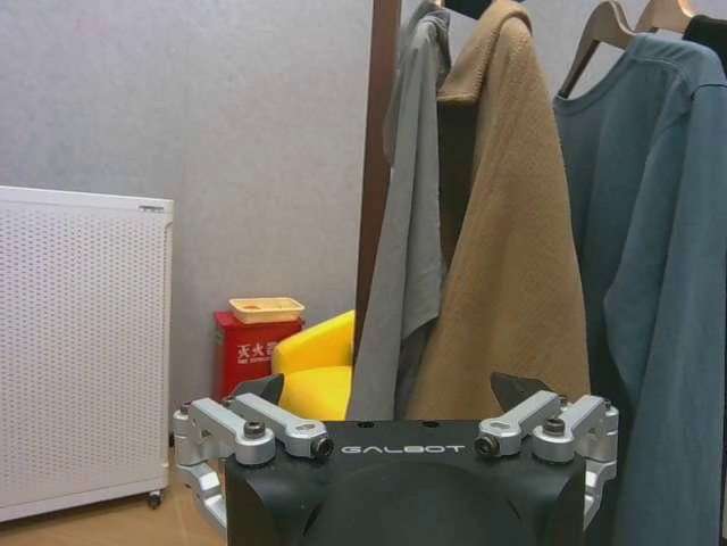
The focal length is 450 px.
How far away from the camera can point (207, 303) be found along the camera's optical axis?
77.47 inches

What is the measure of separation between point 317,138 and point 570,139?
63.52 inches

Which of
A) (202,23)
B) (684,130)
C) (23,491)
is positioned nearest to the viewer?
(684,130)

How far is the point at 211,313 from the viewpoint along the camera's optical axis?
1.982 m

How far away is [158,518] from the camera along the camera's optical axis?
1.559 m

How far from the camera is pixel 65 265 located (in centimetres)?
136.6

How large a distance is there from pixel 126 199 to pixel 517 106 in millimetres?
1355

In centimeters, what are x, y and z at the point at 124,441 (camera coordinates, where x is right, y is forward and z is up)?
(-83.8, 153.9, -56.3)

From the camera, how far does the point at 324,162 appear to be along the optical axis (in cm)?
213.7

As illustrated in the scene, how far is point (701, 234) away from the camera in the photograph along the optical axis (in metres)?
0.420

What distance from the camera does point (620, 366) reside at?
47.6 centimetres

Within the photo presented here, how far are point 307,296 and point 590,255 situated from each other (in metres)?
1.726

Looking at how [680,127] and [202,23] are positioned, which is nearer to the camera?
[680,127]

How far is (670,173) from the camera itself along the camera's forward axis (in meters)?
0.443

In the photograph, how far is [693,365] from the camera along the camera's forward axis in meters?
0.422

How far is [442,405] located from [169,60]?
1855 millimetres

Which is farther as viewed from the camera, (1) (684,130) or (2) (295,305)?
(2) (295,305)

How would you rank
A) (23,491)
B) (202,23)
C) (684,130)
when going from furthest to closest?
(202,23)
(23,491)
(684,130)

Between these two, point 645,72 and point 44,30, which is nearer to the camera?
point 645,72

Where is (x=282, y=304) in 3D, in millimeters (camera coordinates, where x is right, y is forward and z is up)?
(-382, 2045, -113)

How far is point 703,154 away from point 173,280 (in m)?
1.853

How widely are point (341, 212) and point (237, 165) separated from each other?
1.778 feet

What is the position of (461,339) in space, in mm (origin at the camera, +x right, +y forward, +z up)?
(86, 401, -54)
